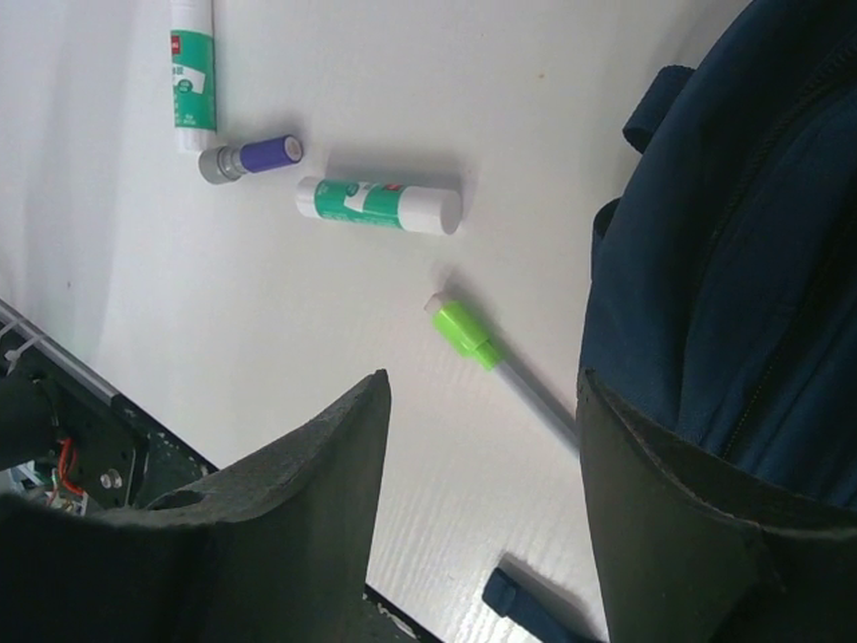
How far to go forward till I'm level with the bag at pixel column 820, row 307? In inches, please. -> Something like 0.4 inches.
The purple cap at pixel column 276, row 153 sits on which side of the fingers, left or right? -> Easy: left.
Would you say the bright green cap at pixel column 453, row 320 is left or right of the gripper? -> The answer is left.
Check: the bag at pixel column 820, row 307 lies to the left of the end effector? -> no
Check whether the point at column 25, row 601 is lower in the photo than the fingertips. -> Yes.
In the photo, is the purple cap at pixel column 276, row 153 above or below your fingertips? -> In the photo, the purple cap at pixel column 276, row 153 is above the fingertips.
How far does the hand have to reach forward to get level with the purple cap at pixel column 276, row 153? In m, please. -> 0.162 meters ahead.
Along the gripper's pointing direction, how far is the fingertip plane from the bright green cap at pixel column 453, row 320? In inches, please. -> That'd be 3.2 inches.
